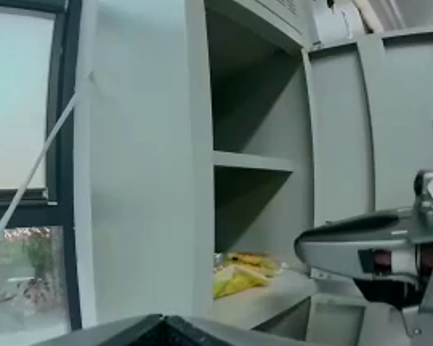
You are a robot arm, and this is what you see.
Find the distance between the bag @ (x=249, y=273) and the camera.
35 cm
Find the distance between the spot at pixel (x=257, y=138) and the camera.
54 cm
Find the distance between the spot at pixel (x=23, y=57) and the camera.
67 cm
Find the distance between the spot at pixel (x=225, y=70) and the camera.
55 cm
Find the distance between the locker @ (x=145, y=105) and the camera.
31 cm
Find the distance between the spot at pixel (x=185, y=9) and the camera.
25 cm
